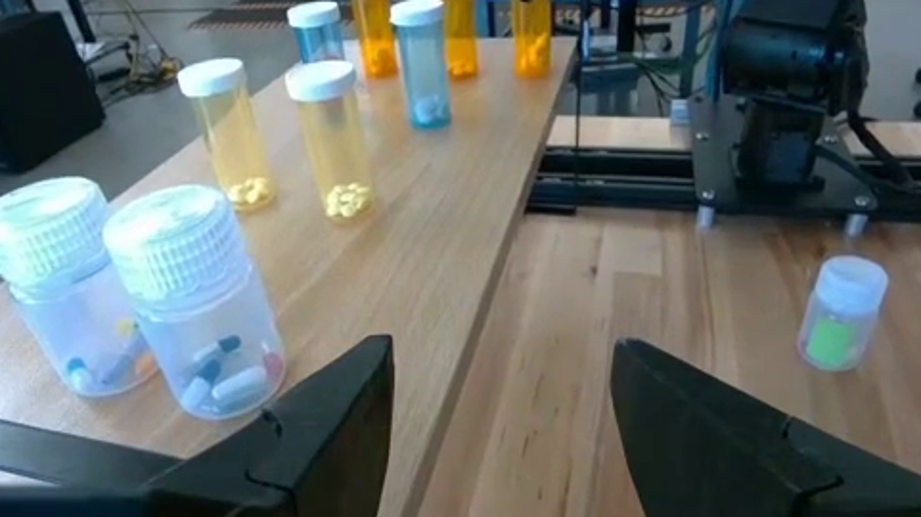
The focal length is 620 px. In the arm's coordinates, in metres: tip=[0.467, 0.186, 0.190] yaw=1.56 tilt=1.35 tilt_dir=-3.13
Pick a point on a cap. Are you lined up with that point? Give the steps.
Cap: pixel (39, 224)
Going straight down, the gripper lands: below the picture
Gap right in the picture: about -0.121 m
Gap up in the picture: about 0.060 m
Picture right, in the arm's axes = (cos(yaw), sin(yaw)) = (cos(1.56), sin(1.56)) = (0.011, 1.000)
Picture up, in the arm's axes = (-sin(yaw), cos(yaw)) = (-1.000, 0.011)
Move = gap right * picture right + gap up * picture up = -0.121 * (0.011, 1.000) + 0.060 * (-1.000, 0.011) = (-0.061, -0.120) m
Target = tip + move = (0.467, 0.186) + (-0.061, -0.120) = (0.406, 0.066) m
Distance to move = sqrt((-0.061)^2 + (-0.120)^2) = 0.135 m
Lined up (within 0.02 m)? 0.135 >= 0.02, so no
